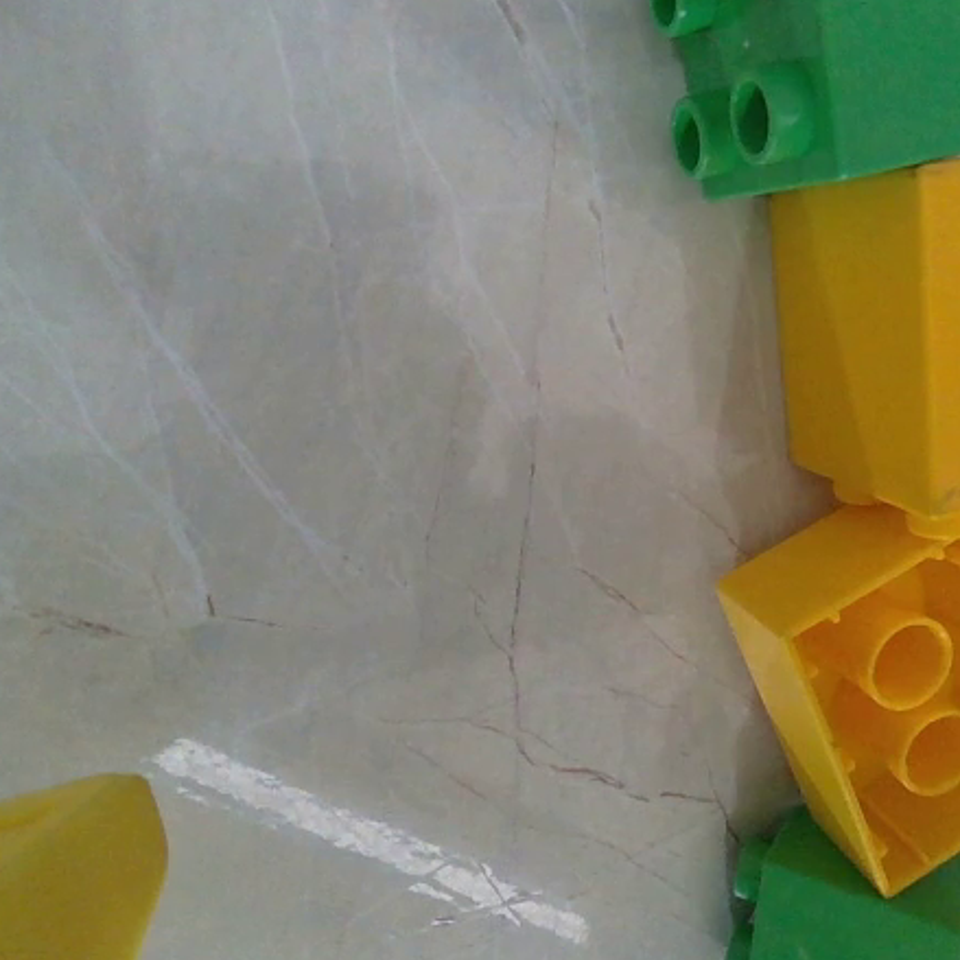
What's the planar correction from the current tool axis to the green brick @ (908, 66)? It needs 1.3 inches right and 2.9 inches up.
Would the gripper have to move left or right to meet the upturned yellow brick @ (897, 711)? I'd say right.
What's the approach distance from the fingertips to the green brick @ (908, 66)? Estimated 0.9 inches.
